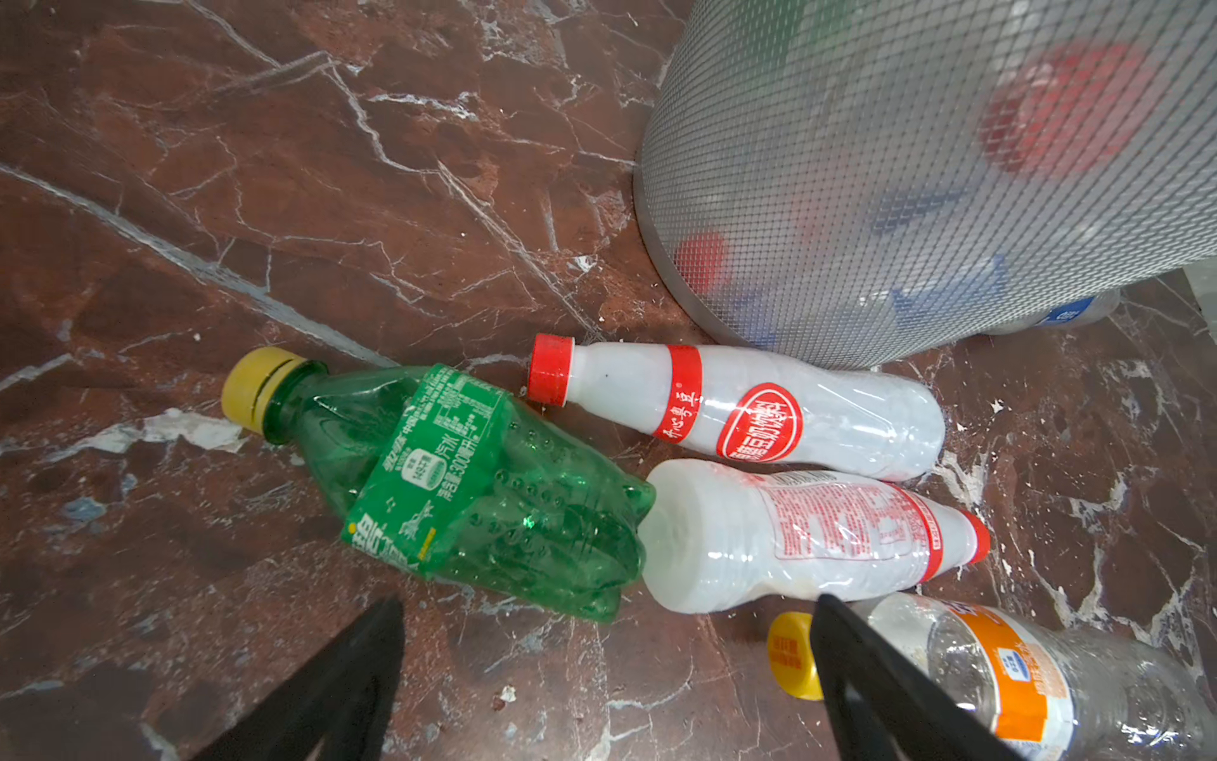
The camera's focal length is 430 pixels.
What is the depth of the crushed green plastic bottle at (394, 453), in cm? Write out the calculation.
Physical size ≈ 15.7 cm
Opposite edges: (228, 379), (642, 565)
Apparent size = √((642 - 228)² + (565 - 379)²) = 454 px
Depth = focal length · physical size / apparent size = 430 · 15.7 / 454 = 14.9 cm
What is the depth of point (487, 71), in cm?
25.8
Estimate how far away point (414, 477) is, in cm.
14.9
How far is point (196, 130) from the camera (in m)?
0.195
